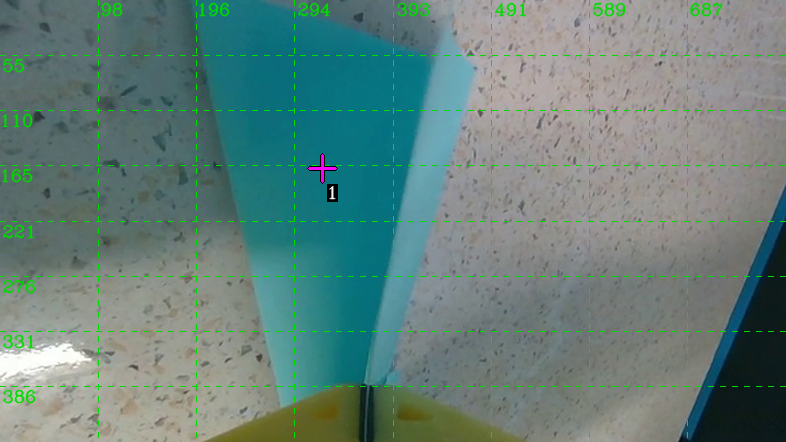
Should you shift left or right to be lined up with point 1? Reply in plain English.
That's left.
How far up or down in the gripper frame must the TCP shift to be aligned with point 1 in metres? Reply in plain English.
You need 0.026 m up.
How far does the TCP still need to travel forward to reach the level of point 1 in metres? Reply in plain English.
About 0.053 m along the axis.
